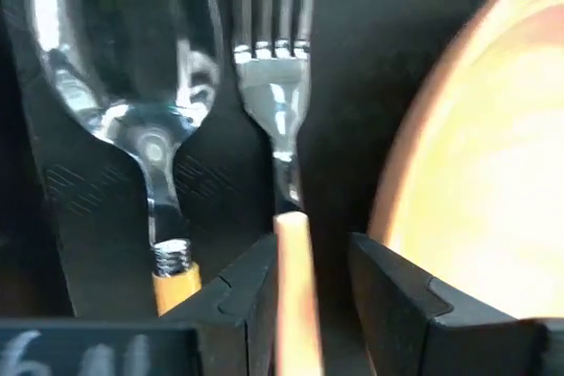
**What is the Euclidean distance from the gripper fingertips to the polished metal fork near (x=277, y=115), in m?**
I estimate 0.045 m.

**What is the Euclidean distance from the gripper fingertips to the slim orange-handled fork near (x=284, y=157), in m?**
I estimate 0.032 m.

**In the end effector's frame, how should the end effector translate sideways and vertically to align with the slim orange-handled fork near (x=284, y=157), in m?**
The gripper should go 0.011 m to the left and 0.028 m up.

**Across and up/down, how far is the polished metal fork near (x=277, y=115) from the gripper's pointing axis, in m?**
In gripper coordinates, pointing the fingers straight at the polished metal fork near (x=277, y=115) calls for a shift of 0.013 m to the left and 0.041 m up.

